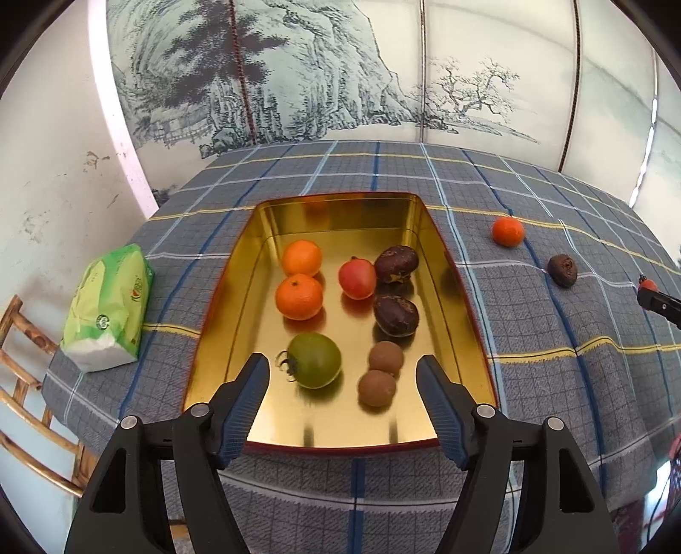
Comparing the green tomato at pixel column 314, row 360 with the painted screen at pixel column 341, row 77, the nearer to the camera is the green tomato.
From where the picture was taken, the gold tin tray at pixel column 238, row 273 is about 219 millimeters away.
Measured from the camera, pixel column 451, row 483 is 122 millimeters away.
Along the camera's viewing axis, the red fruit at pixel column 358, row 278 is 212 millimeters out.
